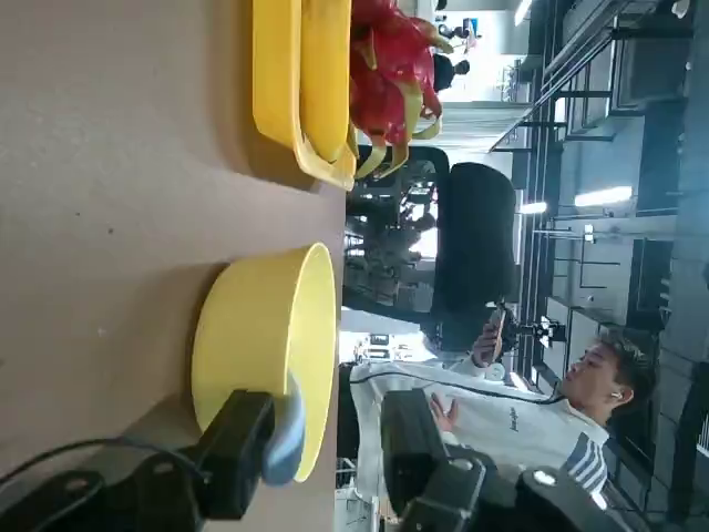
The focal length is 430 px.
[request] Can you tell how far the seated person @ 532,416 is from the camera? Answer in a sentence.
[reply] The camera sees the seated person @ 532,416 at a depth of 1.08 metres.
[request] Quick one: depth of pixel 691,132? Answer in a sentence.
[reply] Relative to the camera, pixel 691,132 sits at a depth of 3.66 metres.
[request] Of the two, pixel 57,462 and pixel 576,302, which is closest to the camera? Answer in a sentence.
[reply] Of pixel 57,462 and pixel 576,302, the lower depth value goes to pixel 57,462.
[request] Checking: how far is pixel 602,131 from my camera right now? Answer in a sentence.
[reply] Looking through the camera, pixel 602,131 is about 5.51 metres away.
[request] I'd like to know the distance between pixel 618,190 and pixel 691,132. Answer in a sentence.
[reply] A straight line from pixel 618,190 to pixel 691,132 would be 0.69 metres long.
